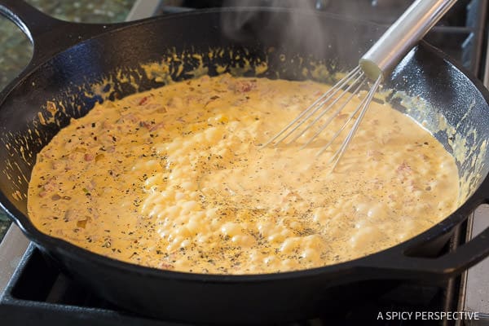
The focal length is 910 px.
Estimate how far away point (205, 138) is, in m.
0.601
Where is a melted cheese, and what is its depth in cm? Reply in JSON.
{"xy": [233, 182], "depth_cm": 56.3}
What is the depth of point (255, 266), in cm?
50.1
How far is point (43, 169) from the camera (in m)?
0.580
